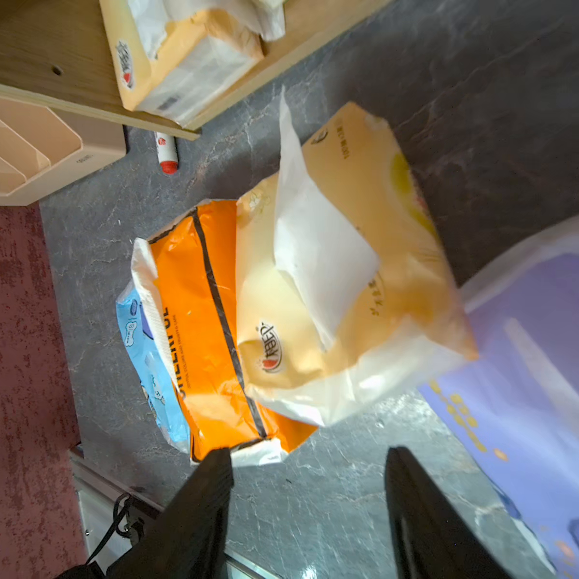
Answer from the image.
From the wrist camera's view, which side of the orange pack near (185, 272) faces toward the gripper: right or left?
Right

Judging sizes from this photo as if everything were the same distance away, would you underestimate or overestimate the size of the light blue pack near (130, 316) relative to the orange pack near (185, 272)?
Underestimate

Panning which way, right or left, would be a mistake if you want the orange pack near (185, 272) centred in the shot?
Right

